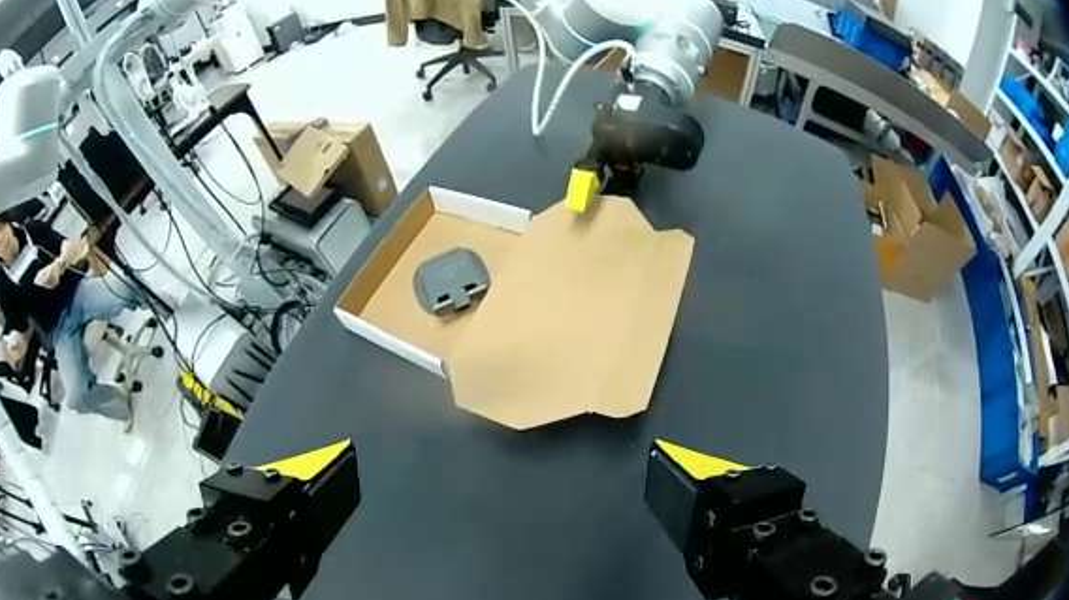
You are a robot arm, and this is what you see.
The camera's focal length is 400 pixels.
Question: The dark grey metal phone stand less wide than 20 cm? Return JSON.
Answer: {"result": true}

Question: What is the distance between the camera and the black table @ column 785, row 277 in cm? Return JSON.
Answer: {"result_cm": 39.6}

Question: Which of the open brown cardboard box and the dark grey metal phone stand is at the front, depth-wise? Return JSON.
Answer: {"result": "open brown cardboard box"}

